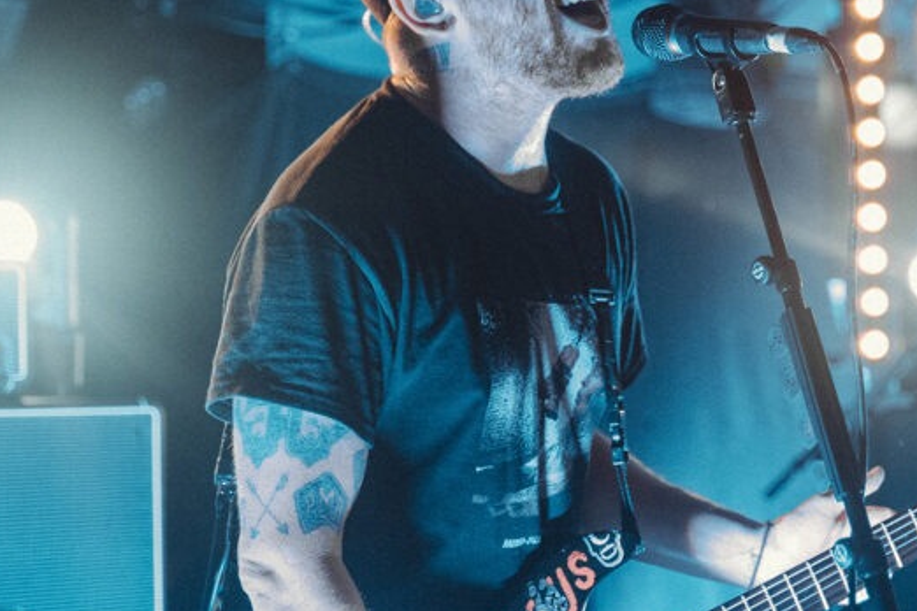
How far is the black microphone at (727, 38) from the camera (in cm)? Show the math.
Edges: (631, 33), (821, 37)
Real span across the view ≈ 29.0 cm
Span in the image = √((821 - 631)² + (37 - 33)²) = 190 px
Focal length ≈ 1240 px
Depth = focal length · real span / span in the image = 1240 · 29.0 / 190 = 189.3 cm
